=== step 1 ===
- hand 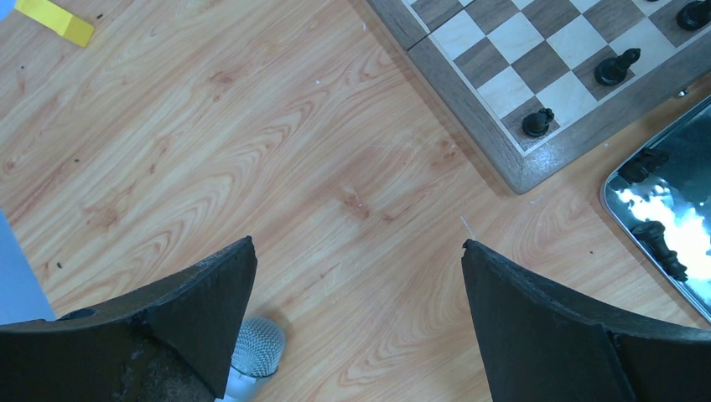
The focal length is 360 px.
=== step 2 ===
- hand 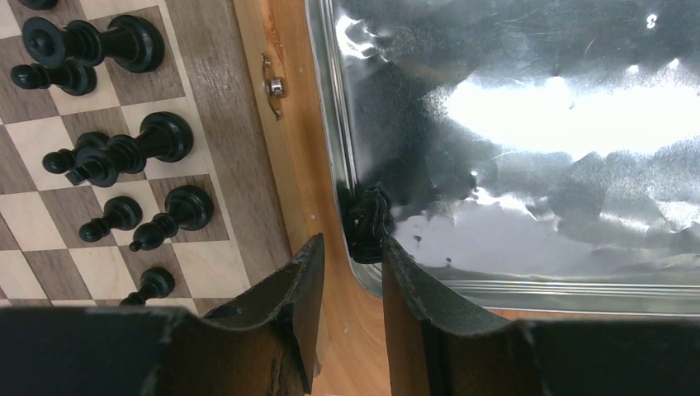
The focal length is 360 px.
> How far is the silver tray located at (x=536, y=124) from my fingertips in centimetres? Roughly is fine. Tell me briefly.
8 cm away.
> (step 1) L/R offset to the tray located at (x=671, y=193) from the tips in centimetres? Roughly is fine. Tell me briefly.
Best guess: 23 cm to the right.
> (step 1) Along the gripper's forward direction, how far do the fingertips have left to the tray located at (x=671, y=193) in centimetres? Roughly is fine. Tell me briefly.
That'd be 9 cm.
